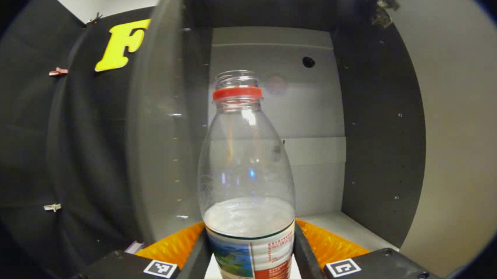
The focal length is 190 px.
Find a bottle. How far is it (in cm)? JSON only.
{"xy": [248, 195], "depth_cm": 9.3}
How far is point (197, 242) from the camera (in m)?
0.098
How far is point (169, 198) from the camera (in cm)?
20.3
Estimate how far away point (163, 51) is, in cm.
18.8
